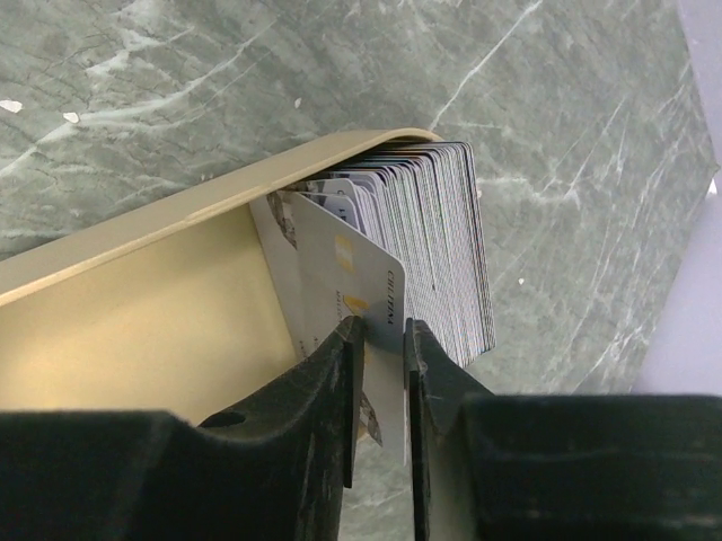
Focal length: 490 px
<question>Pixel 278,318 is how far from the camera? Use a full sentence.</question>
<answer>The estimated depth of pixel 278,318 from the camera is 196 millimetres.</answer>
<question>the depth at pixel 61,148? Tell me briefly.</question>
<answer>The photo places pixel 61,148 at a depth of 146 millimetres.</answer>
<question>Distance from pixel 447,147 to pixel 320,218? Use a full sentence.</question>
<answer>The vector from pixel 320,218 to pixel 447,147 has a length of 51 millimetres.</answer>
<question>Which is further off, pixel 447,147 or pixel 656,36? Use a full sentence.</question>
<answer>Looking at pixel 447,147 and pixel 656,36, the one further back is pixel 656,36.</answer>
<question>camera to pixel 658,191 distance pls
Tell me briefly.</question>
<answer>The camera is separated from pixel 658,191 by 418 millimetres.</answer>
